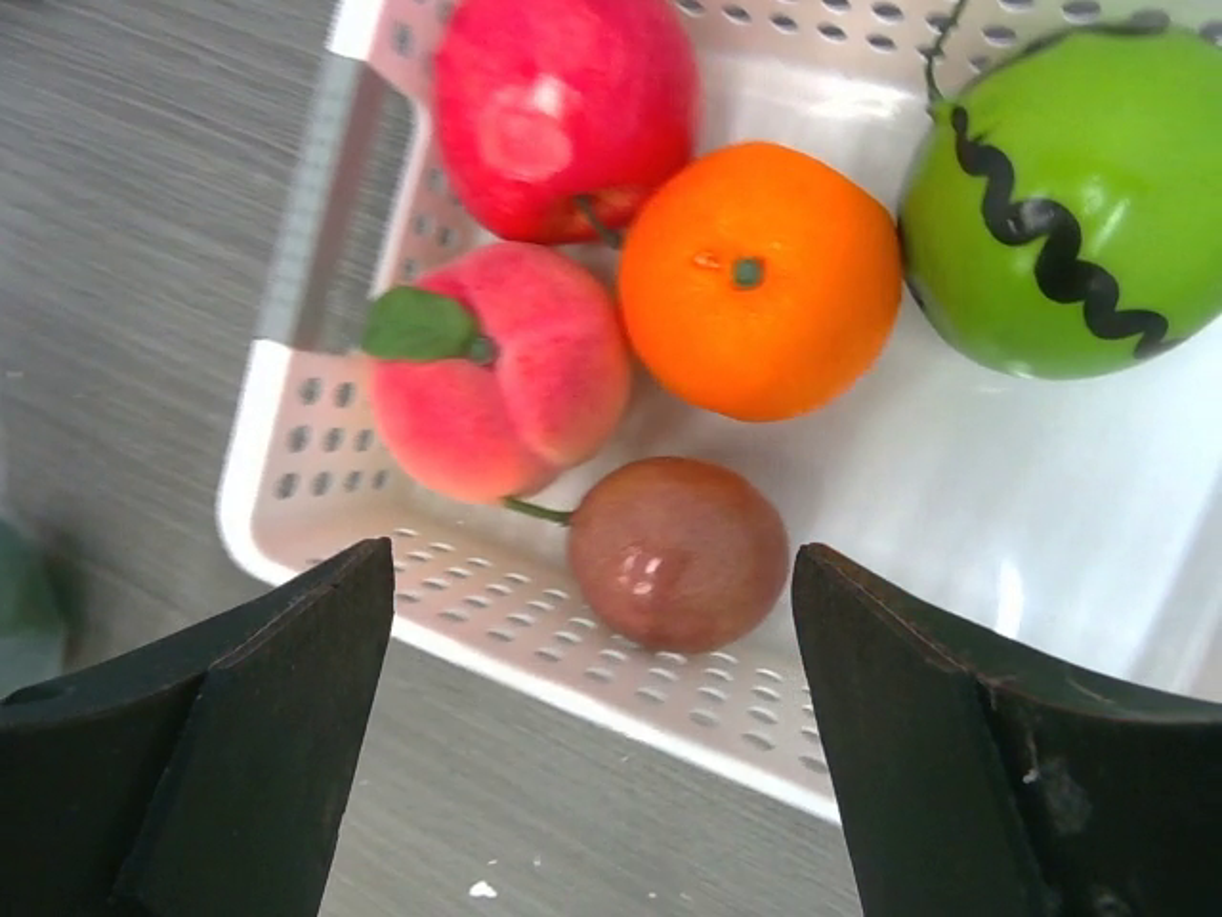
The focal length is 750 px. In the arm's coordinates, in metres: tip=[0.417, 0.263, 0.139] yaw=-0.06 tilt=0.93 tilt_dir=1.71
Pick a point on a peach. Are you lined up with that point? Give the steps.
Peach: at (503, 373)
Where the gripper would land, going straight down: (648, 537)
Error right in the picture ≈ -0.039 m
Error up in the picture ≈ 0.045 m
Picture right, in the arm's axes = (cos(yaw), sin(yaw)) = (cos(-0.06), sin(-0.06)) = (0.998, -0.060)
Picture up, in the arm's axes = (-sin(yaw), cos(yaw)) = (0.060, 0.998)
Move = error right · picture right + error up · picture up = -0.039 · (0.998, -0.060) + 0.045 · (0.060, 0.998) = (-0.036, 0.047) m
New position = tip + move = (0.417, 0.263) + (-0.036, 0.047) = (0.381, 0.310) m
Distance to move = √((-0.036)² + 0.047²) = 0.059 m
Lined up (within 0.02 m)? 0.059 ≥ 0.02, so no
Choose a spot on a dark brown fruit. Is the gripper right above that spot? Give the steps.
Dark brown fruit: at (676, 545)
Where the gripper would land, going straight down: (648, 537)
Error right in the picture ≈ 0.008 m
Error up in the picture ≈ -0.003 m
Picture right, in the arm's axes = (cos(yaw), sin(yaw)) = (cos(-0.06), sin(-0.06)) = (0.998, -0.060)
Picture up, in the arm's axes = (-sin(yaw), cos(yaw)) = (0.060, 0.998)
Move = error right · picture right + error up · picture up = 0.008 · (0.998, -0.060) + (-0.003) · (0.060, 0.998) = (0.008, -0.003) m
New position = tip + move = (0.417, 0.263) + (0.008, -0.003) = (0.425, 0.260) m
Distance to move = √(0.008² + (-0.003)²) = 0.009 m
Lined up (within 0.02 m)? 0.009 < 0.02, so yes
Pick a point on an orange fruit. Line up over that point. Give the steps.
Orange fruit: at (760, 276)
Where the gripper would land, going straight down: (648, 537)
Error right in the picture ≈ 0.032 m
Error up in the picture ≈ 0.065 m
Picture right, in the arm's axes = (cos(yaw), sin(yaw)) = (cos(-0.06), sin(-0.06)) = (0.998, -0.060)
Picture up, in the arm's axes = (-sin(yaw), cos(yaw)) = (0.060, 0.998)
Move = error right · picture right + error up · picture up = 0.032 · (0.998, -0.060) + 0.065 · (0.060, 0.998) = (0.036, 0.063) m
New position = tip + move = (0.417, 0.263) + (0.036, 0.063) = (0.453, 0.326) m
Distance to move = √(0.036² + 0.063²) = 0.073 m
Already lined up (within 0.02 m)? 0.073 ≥ 0.02, so no
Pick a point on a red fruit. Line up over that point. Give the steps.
Red fruit: at (566, 96)
Where the gripper would land, going straight down: (648, 537)
Error right in the picture ≈ -0.017 m
Error up in the picture ≈ 0.113 m
Picture right, in the arm's axes = (cos(yaw), sin(yaw)) = (cos(-0.06), sin(-0.06)) = (0.998, -0.060)
Picture up, in the arm's axes = (-sin(yaw), cos(yaw)) = (0.060, 0.998)
Move = error right · picture right + error up · picture up = -0.017 · (0.998, -0.060) + 0.113 · (0.060, 0.998) = (-0.010, 0.114) m
New position = tip + move = (0.417, 0.263) + (-0.010, 0.114) = (0.407, 0.377) m
Distance to move = √((-0.010)² + 0.114²) = 0.114 m
Already lined up (within 0.02 m)? 0.114 ≥ 0.02, so no
